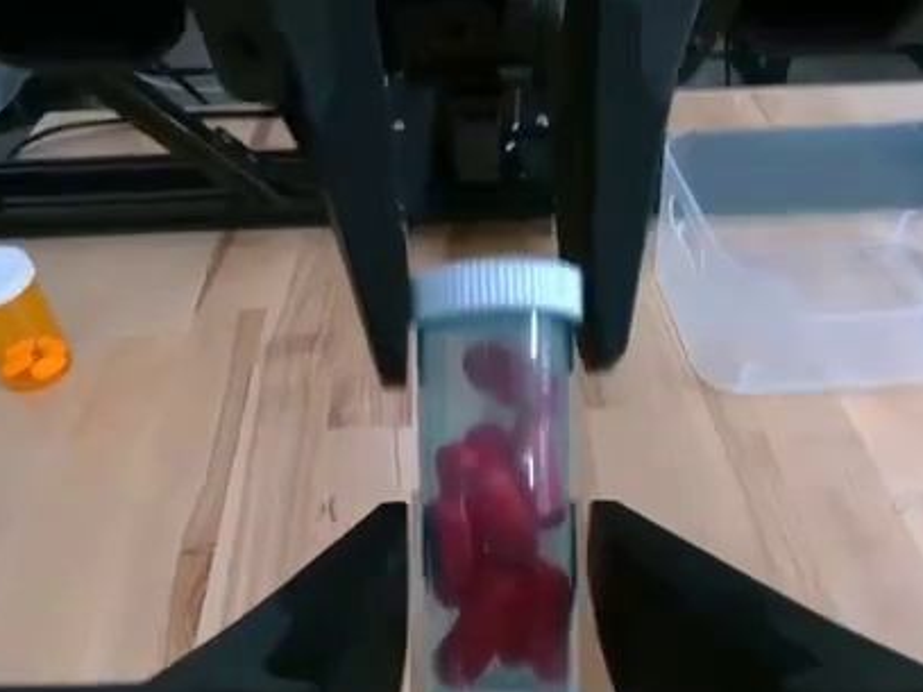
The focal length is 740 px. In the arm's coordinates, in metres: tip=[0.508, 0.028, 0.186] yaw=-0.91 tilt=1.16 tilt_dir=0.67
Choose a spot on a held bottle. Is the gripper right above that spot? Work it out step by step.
Held bottle: pixel (497, 518)
Going straight down, the gripper lands at: (509, 526)
Offset right in the picture ≈ -0.003 m
Offset up in the picture ≈ -0.008 m
Picture right, in the arm's axes = (cos(yaw), sin(yaw)) = (cos(-0.91), sin(-0.91)) = (0.614, -0.790)
Picture up, in the arm's axes = (-sin(yaw), cos(yaw)) = (0.790, 0.614)
Move = offset right · picture right + offset up · picture up = -0.003 · (0.614, -0.790) + (-0.008) · (0.790, 0.614) = (-0.008, -0.003) m
Goal = tip + move = (0.508, 0.028) + (-0.008, -0.003) = (0.500, 0.025) m
Distance to move = √((-0.008)² + (-0.003)²) = 0.009 m
Lined up (within 0.02 m)? 0.009 < 0.02, so yes
